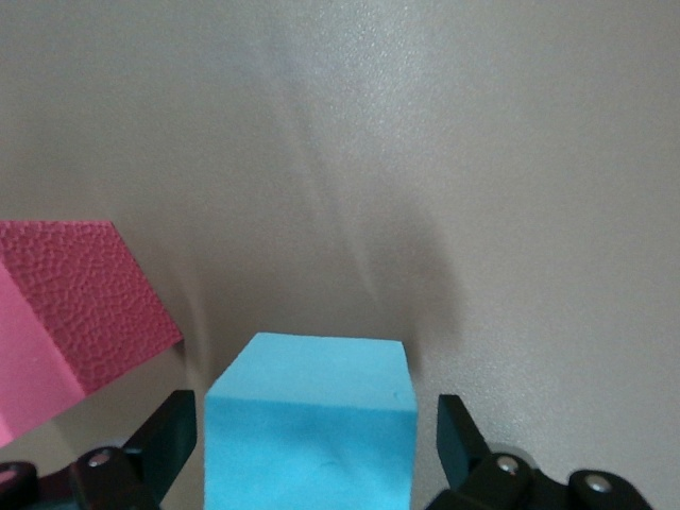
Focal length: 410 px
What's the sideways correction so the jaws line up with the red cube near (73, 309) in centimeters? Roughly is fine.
Estimate: 7 cm left.
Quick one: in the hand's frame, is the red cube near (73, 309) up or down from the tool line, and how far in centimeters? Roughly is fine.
You need 5 cm up.
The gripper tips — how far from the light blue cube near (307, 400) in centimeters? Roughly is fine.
It measures 5 cm.
